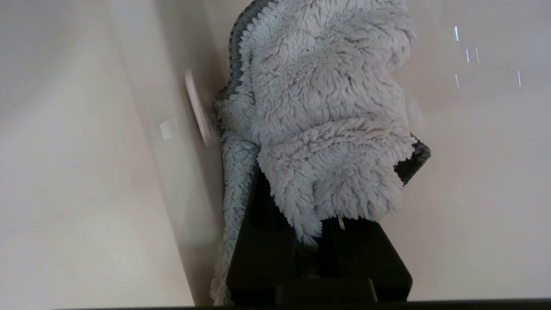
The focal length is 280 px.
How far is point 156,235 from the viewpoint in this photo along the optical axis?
7.01 inches

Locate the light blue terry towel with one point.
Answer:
[327,107]

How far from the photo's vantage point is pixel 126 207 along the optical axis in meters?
0.176

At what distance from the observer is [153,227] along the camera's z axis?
17.7 centimetres

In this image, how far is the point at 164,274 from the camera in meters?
0.184

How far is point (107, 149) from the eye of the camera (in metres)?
0.169

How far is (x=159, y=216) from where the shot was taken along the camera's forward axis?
0.174 meters
